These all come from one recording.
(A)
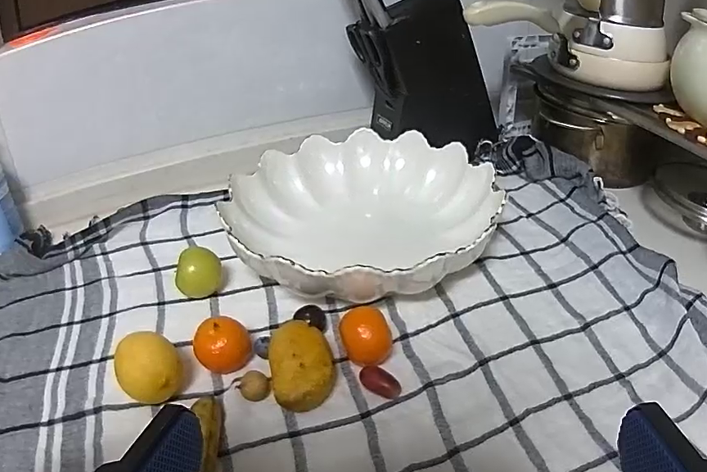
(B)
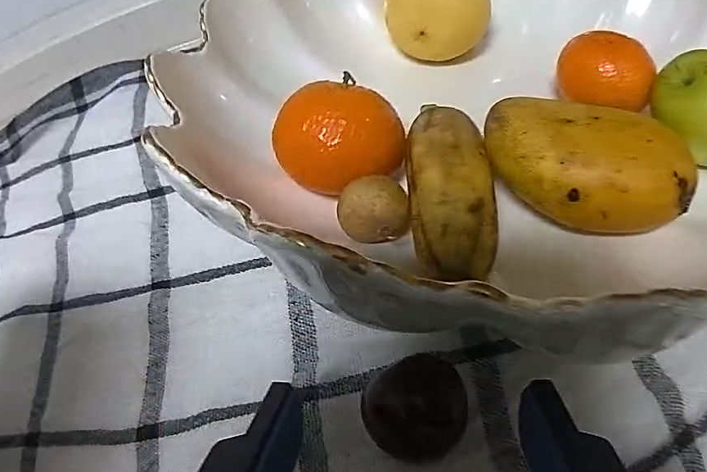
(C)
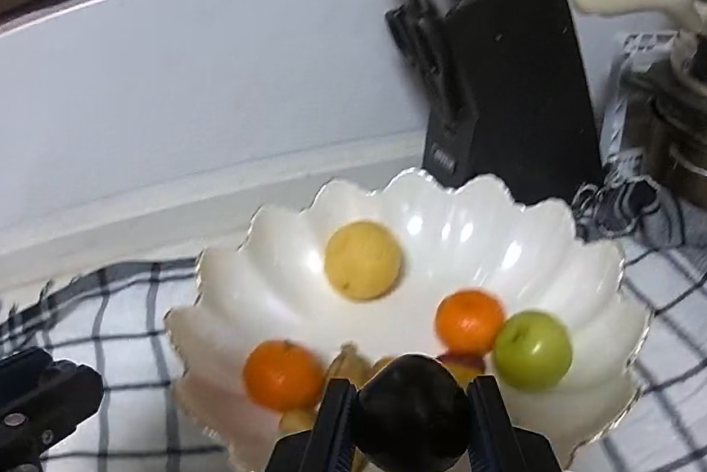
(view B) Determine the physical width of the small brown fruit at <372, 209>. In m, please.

Probably around 0.023 m.

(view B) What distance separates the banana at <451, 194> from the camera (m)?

0.152 m or so.

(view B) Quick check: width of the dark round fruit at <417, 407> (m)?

Maybe 0.029 m.

